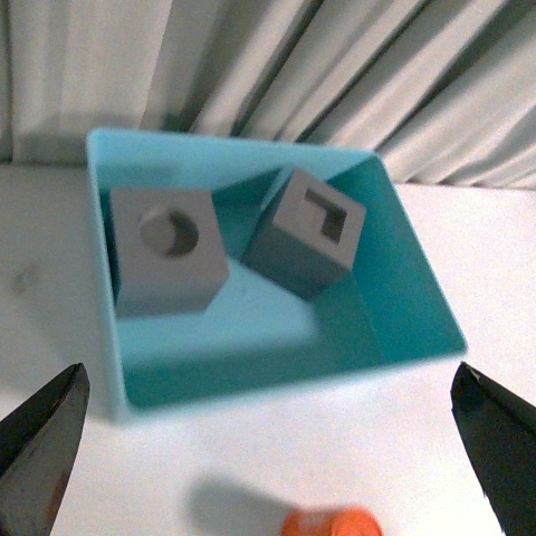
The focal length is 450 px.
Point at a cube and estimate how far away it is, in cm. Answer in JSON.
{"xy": [306, 235], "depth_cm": 41.6}
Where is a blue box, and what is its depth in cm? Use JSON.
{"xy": [336, 324], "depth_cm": 48.6}
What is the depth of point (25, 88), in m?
0.342
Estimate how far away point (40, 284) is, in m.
0.393
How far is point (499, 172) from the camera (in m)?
0.688
